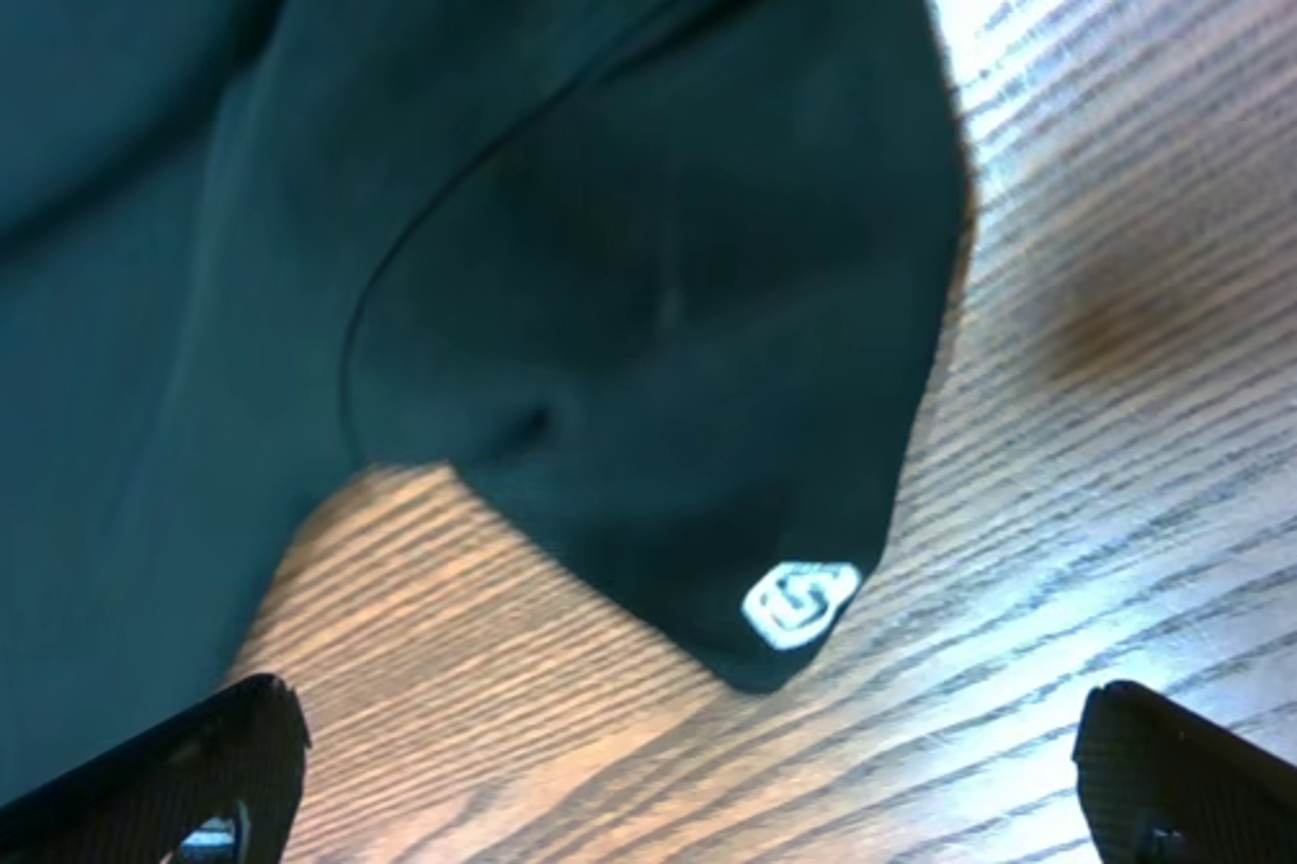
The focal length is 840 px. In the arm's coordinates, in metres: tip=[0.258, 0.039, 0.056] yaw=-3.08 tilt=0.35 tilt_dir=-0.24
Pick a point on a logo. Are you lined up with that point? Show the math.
Logo: at (803, 591)
Spot straight below the gripper: (810, 496)
Error right in the image ≈ 0.000 m
Error up in the image ≈ -0.020 m
Image right, in the arm's axes = (cos(yaw), sin(yaw)) = (cos(-3.08), sin(-3.08)) = (-0.998, -0.062)
Image up, in the arm's axes = (-sin(yaw), cos(yaw)) = (0.062, -0.998)
Move = error right * image right + error up * image up = 0.000 * (-0.998, -0.062) + (-0.020) * (0.062, -0.998) = (-0.001, 0.020) m
Goal = tip + move = (0.258, 0.039) + (-0.001, 0.020) = (0.257, 0.059) m
Distance to move = sqrt((-0.001)^2 + 0.020^2) = 0.02002 m
Lined up (within 0.02 m)? 0.02002 >= 0.02, so no
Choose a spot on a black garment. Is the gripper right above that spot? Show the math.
Black garment: at (504, 215)
Spot straight below the gripper: (810, 496)
Error right in the image ≈ -0.062 m
Error up in the image ≈ 0.049 m
Image right, in the arm's axes = (cos(yaw), sin(yaw)) = (cos(-3.08), sin(-3.08)) = (-0.998, -0.062)
Image up, in the arm's axes = (-sin(yaw), cos(yaw)) = (0.062, -0.998)
Move = error right * image right + error up * image up = -0.062 * (-0.998, -0.062) + 0.049 * (0.062, -0.998) = (0.065, -0.045) m
Goal = tip + move = (0.258, 0.039) + (0.065, -0.045) = (0.323, -0.006) m
Distance to move = sqrt(0.065^2 + (-0.045)^2) = 0.079 m
Lined up (within 0.02 m)? 0.079 >= 0.02, so no
